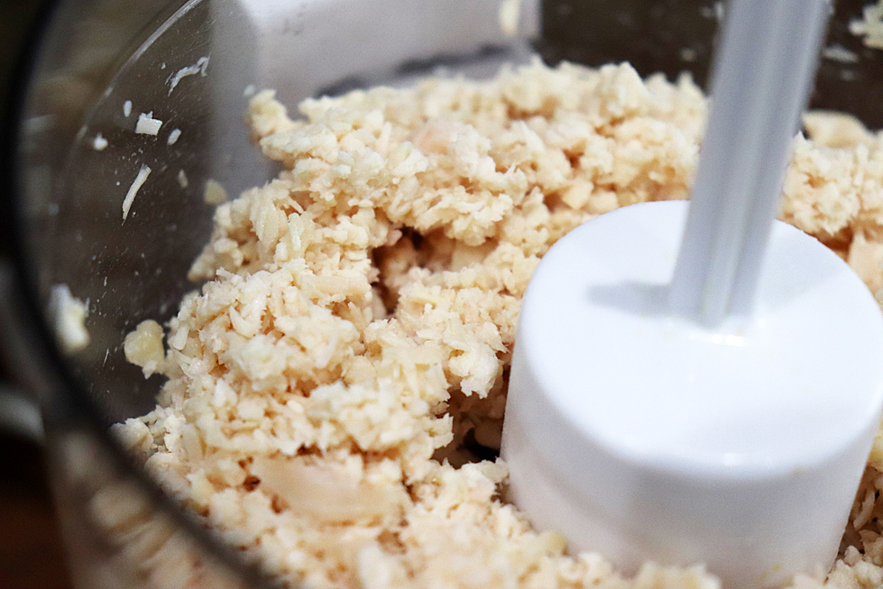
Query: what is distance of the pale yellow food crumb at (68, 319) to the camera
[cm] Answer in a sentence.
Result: From where the picture was taken, the pale yellow food crumb at (68, 319) is about 20.0 cm away.
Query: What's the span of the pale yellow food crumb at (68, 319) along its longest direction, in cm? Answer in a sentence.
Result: In the real world, the longest dimension of the pale yellow food crumb at (68, 319) is about 1.0 cm.
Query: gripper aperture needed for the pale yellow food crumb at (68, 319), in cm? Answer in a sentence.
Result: The span of the pale yellow food crumb at (68, 319) from edge to edge is 0.5 cm.
